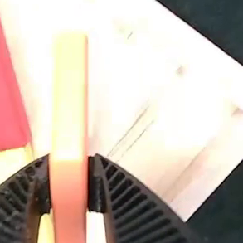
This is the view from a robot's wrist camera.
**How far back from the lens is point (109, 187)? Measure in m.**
About 0.109 m

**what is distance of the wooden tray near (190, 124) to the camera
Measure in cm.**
About 13.1 cm

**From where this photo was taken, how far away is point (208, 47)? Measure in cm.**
About 11.9 cm

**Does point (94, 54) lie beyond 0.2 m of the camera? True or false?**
False

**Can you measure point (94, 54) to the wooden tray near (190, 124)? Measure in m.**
About 0.041 m

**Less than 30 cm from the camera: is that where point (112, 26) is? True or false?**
True

